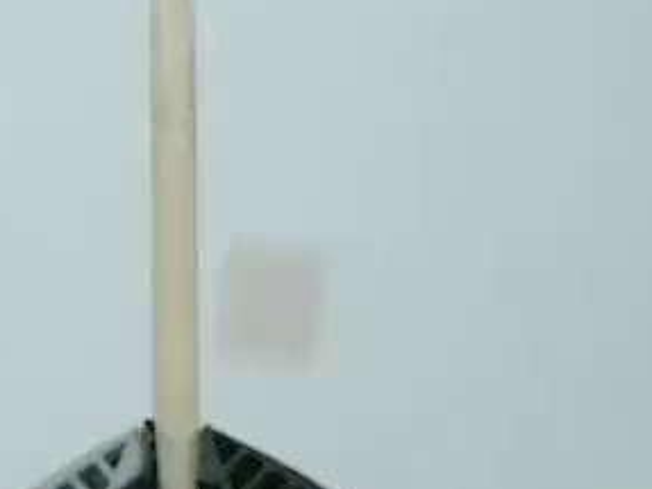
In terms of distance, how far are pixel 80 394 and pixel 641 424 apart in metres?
0.305

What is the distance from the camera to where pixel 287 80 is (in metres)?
0.514

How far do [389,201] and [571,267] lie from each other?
107 millimetres

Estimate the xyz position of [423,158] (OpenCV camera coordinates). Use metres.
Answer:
(0.050, -0.045, 0.541)

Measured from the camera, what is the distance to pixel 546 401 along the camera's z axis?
0.560 meters

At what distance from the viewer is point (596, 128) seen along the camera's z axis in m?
0.569

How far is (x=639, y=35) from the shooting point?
1.896 ft

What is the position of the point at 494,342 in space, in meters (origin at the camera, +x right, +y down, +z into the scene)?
(0.088, 0.051, 0.549)

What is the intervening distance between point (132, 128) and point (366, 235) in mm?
133

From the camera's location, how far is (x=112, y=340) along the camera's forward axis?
1.538 ft

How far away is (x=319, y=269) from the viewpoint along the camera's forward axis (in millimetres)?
517

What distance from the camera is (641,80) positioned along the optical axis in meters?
0.578

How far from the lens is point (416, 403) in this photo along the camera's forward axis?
1.756ft

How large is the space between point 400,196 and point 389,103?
0.158 ft

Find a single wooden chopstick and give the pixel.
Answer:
(178, 133)
